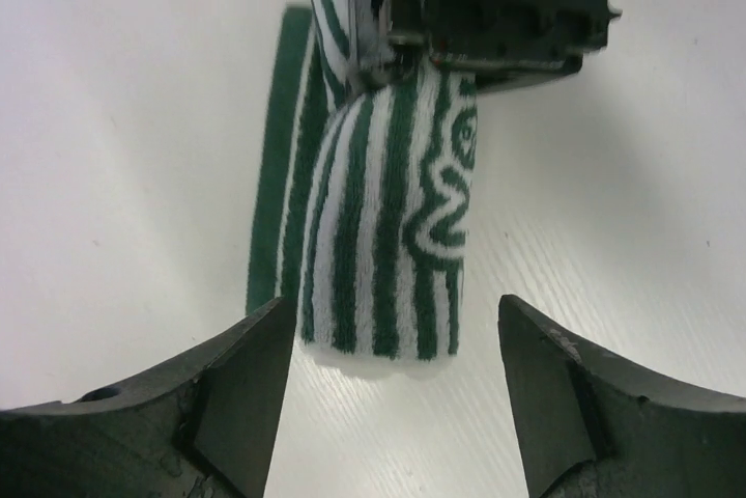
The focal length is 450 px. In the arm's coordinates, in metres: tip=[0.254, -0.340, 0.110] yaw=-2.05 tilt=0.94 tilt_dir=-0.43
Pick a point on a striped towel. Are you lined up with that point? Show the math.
Striped towel: at (385, 249)
Going straight down, the gripper lands at: (406, 297)
Gap right in the image ≈ -0.009 m
Gap up in the image ≈ 0.022 m
Image right, in the arm's axes = (cos(yaw), sin(yaw)) = (cos(-2.05), sin(-2.05)) = (-0.461, -0.887)
Image up, in the arm's axes = (-sin(yaw), cos(yaw)) = (0.887, -0.461)
Move = gap right * image right + gap up * image up = -0.009 * (-0.461, -0.887) + 0.022 * (0.887, -0.461) = (0.024, -0.002) m
Target = tip + move = (0.254, -0.340) + (0.024, -0.002) = (0.278, -0.342) m
Distance to move = sqrt(0.024^2 + (-0.002)^2) = 0.024 m
Lined up (within 0.02 m)? 0.024 >= 0.02, so no
